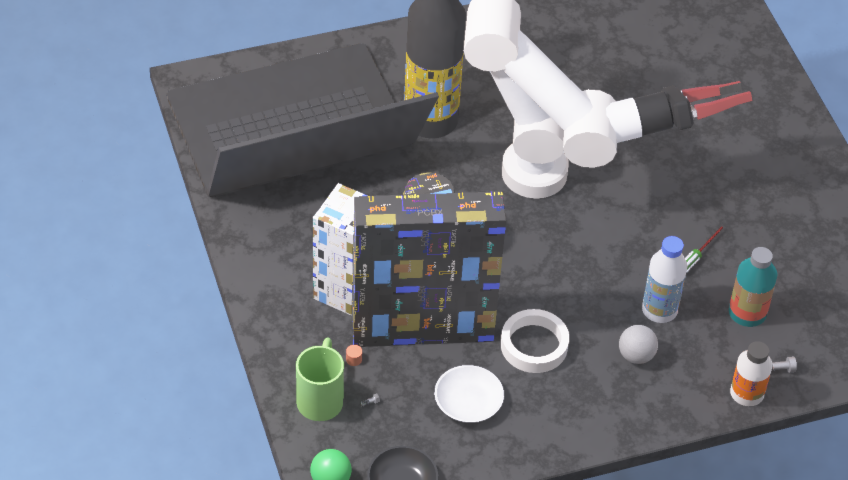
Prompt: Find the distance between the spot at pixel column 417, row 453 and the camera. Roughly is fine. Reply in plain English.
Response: Somewhere near 3.0 m.

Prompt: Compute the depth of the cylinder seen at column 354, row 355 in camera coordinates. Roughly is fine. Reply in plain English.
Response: The camera is 3.1 m from the cylinder seen at column 354, row 355.

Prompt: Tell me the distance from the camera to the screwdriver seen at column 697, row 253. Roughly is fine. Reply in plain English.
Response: I'd say 3.3 m.

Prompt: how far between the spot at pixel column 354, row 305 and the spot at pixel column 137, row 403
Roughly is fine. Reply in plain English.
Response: ~0.9 m

